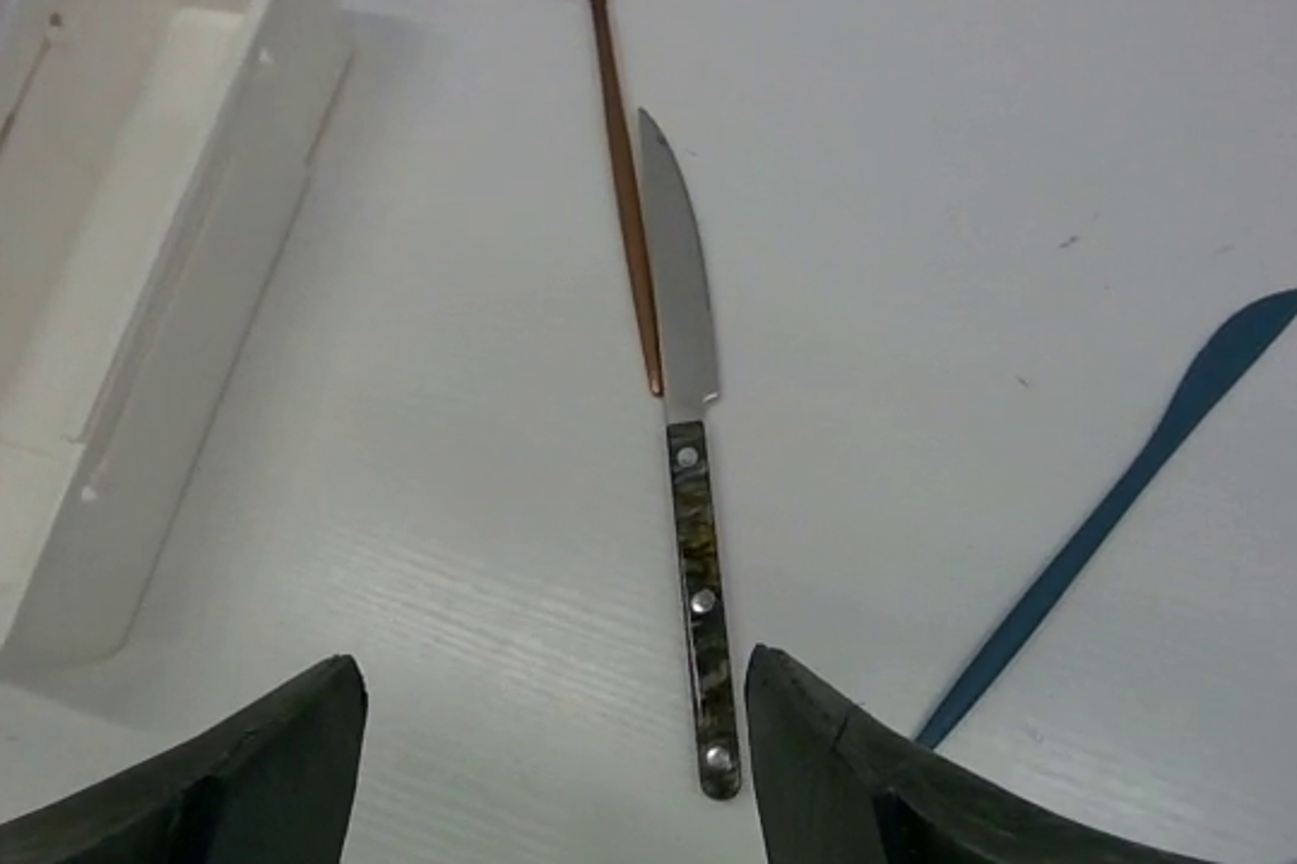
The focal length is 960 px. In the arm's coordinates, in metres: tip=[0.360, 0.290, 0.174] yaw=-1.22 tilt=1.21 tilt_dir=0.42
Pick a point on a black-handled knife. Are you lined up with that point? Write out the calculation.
Black-handled knife: pixel (687, 333)
Spot straight below the gripper: (657, 768)
Gap right in the picture ≈ 0.016 m
Gap up in the picture ≈ 0.137 m
Picture right, in the arm's axes = (cos(yaw), sin(yaw)) = (cos(-1.22), sin(-1.22)) = (0.344, -0.939)
Picture up, in the arm's axes = (-sin(yaw), cos(yaw)) = (0.939, 0.344)
Move = gap right × picture right + gap up × picture up = 0.016 × (0.344, -0.939) + 0.137 × (0.939, 0.344) = (0.134, 0.032) m
Goal = tip + move = (0.360, 0.290) + (0.134, 0.032) = (0.494, 0.322) m
Length of the move = √(0.134² + 0.032²) = 0.138 m
Lined up (within 0.02 m)? 0.138 ≥ 0.02, so no
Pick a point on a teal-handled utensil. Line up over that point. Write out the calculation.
Teal-handled utensil: pixel (1247, 333)
Spot straight below the gripper: (657, 768)
Gap right in the picture ≈ 0.185 m
Gap up in the picture ≈ 0.123 m
Picture right, in the arm's axes = (cos(yaw), sin(yaw)) = (cos(-1.22), sin(-1.22)) = (0.344, -0.939)
Picture up, in the arm's axes = (-sin(yaw), cos(yaw)) = (0.939, 0.344)
Move = gap right × picture right + gap up × picture up = 0.185 × (0.344, -0.939) + 0.123 × (0.939, 0.344) = (0.179, -0.131) m
Goal = tip + move = (0.360, 0.290) + (0.179, -0.131) = (0.539, 0.159) m
Length of the move = √(0.179² + (-0.131)²) = 0.222 m
Lined up already (within 0.02 m)? 0.222 ≥ 0.02, so no
